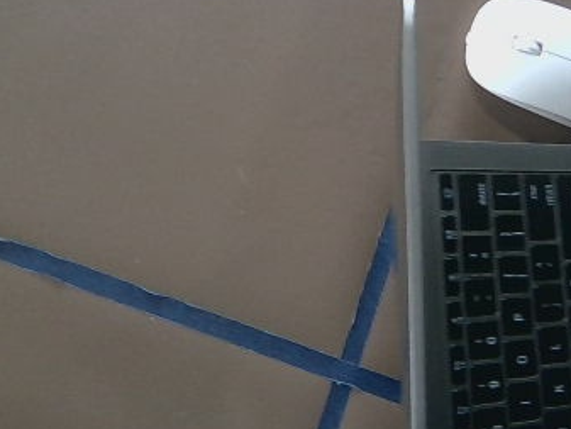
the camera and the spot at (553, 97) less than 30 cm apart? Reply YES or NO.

NO.

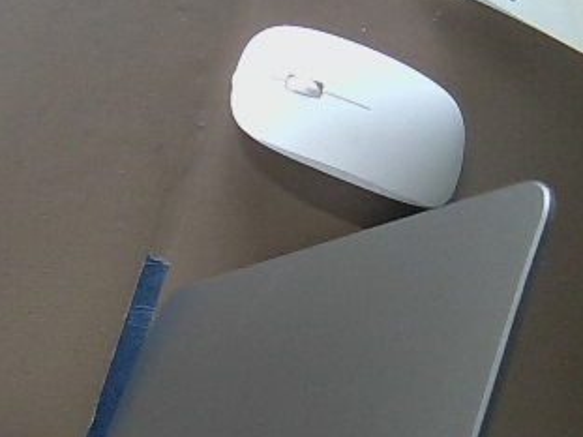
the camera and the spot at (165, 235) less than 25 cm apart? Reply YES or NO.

NO.

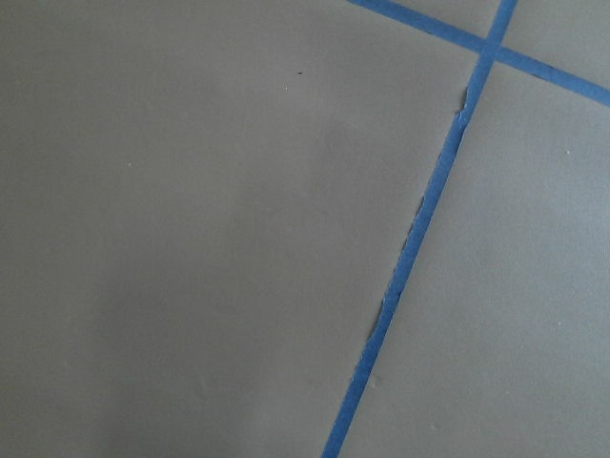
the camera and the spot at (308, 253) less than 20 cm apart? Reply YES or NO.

NO.

